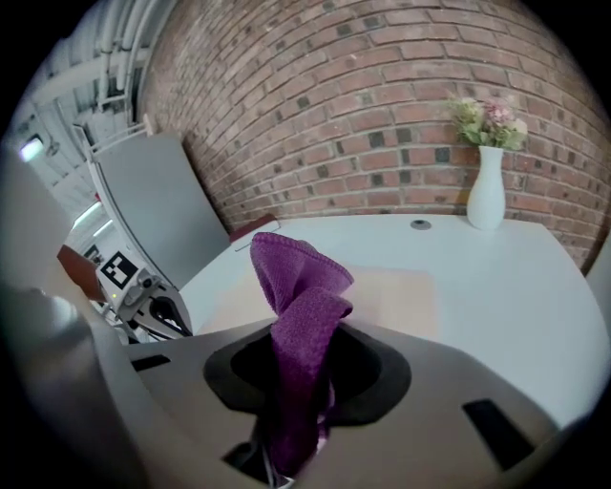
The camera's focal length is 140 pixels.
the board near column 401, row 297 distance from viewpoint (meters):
0.214
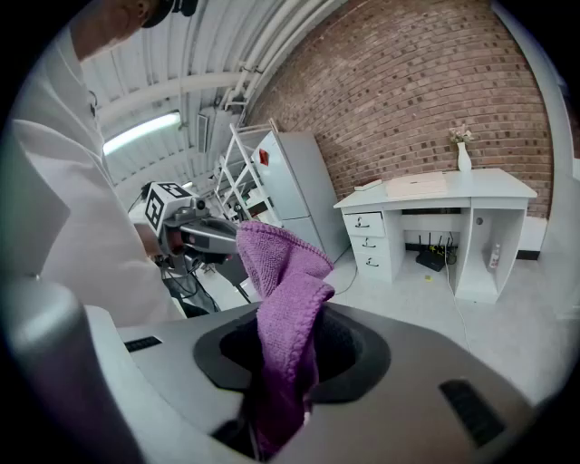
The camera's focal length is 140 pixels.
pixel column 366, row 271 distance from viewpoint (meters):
1.173
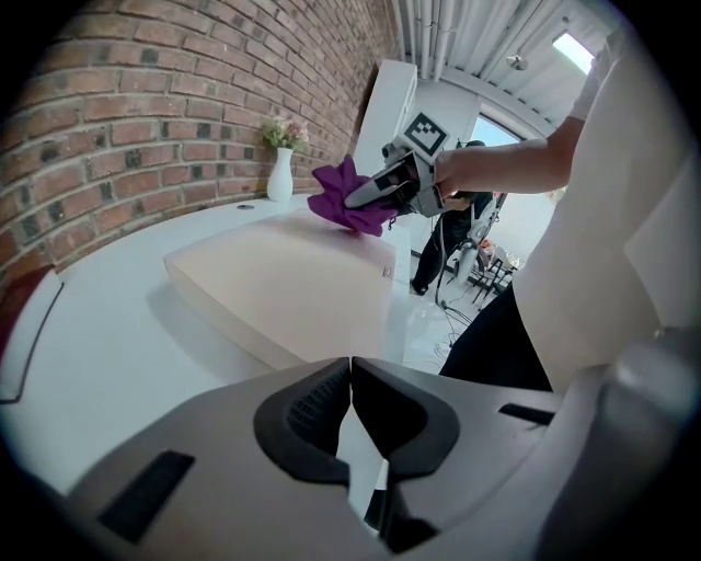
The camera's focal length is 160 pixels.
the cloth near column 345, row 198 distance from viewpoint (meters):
0.240
